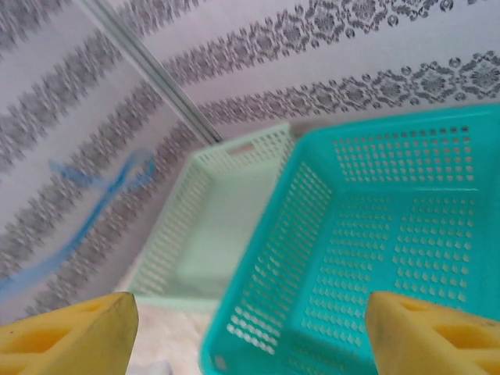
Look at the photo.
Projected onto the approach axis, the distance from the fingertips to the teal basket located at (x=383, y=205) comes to 312 millimeters.
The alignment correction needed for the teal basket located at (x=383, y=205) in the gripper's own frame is 189 millimeters to the right and 134 millimeters down.
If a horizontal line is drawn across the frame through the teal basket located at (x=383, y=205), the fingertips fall below it.
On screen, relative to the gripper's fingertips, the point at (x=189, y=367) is lower.
